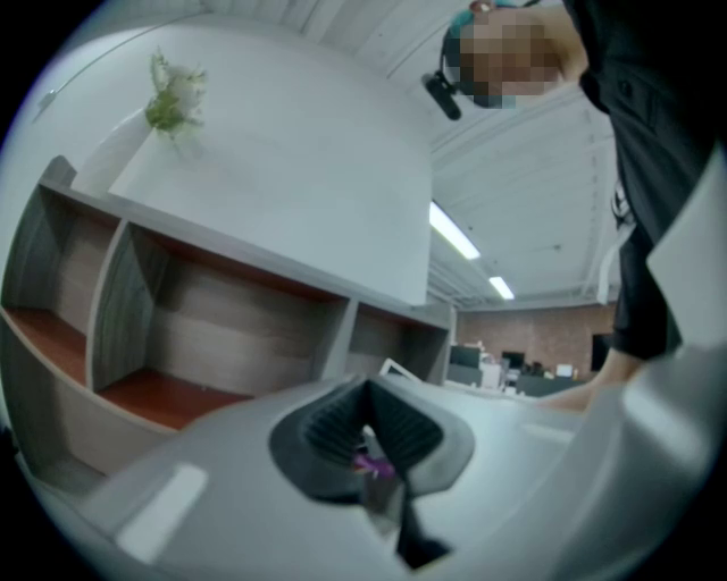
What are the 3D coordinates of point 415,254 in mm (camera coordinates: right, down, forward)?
(163, -115, 532)

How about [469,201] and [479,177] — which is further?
[469,201]

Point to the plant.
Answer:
(174, 97)

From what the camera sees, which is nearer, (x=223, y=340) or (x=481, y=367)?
(x=223, y=340)

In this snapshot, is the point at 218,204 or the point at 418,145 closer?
the point at 218,204

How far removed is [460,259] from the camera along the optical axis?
289.5 centimetres

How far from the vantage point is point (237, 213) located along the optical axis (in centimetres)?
25.8

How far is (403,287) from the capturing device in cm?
48.2

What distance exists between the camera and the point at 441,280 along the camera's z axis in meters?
3.809

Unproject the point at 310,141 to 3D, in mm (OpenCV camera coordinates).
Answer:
(-142, -393, 354)

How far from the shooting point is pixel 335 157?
0.392 metres

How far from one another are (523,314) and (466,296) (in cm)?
163.7

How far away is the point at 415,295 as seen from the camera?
51.0 centimetres

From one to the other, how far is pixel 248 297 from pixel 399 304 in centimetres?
33.1

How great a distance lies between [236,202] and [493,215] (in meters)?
2.484

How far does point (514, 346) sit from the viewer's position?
3.456 meters

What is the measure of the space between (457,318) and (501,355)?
174.3cm

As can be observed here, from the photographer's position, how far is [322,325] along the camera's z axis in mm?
301
